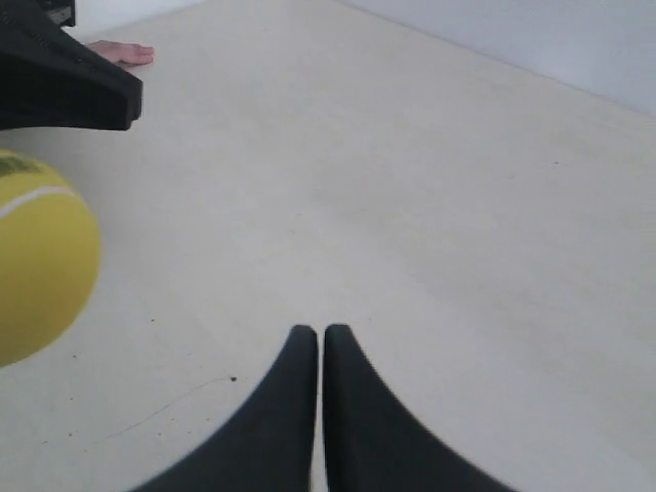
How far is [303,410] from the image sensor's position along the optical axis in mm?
80

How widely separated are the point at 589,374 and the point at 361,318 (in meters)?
0.147

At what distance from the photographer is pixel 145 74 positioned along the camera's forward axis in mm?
681

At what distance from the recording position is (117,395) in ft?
1.044

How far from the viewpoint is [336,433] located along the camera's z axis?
0.077m

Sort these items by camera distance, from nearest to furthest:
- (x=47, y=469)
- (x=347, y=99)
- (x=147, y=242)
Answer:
1. (x=47, y=469)
2. (x=147, y=242)
3. (x=347, y=99)

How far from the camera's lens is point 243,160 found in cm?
51.4

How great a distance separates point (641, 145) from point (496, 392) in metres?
0.333

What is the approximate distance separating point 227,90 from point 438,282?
1.274 feet

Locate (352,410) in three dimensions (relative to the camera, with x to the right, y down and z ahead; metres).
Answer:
(0.004, 0.029, 0.079)

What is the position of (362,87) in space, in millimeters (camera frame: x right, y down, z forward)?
(43, -168, 616)

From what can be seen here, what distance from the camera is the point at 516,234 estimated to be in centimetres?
41.3

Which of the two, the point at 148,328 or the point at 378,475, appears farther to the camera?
the point at 148,328

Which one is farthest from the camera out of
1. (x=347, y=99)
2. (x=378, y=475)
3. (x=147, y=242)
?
(x=347, y=99)

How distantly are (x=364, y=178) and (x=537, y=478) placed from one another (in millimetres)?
285

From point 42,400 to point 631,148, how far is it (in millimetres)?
540

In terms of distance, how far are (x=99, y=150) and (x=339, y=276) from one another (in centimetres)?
31.9

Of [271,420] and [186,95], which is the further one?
[186,95]

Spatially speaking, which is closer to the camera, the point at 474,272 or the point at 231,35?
the point at 474,272

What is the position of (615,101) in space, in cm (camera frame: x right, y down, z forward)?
(31.3, -13.5, 55.4)

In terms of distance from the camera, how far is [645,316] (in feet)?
1.142

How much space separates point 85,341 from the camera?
351 mm

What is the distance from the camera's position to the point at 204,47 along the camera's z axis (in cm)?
73.5
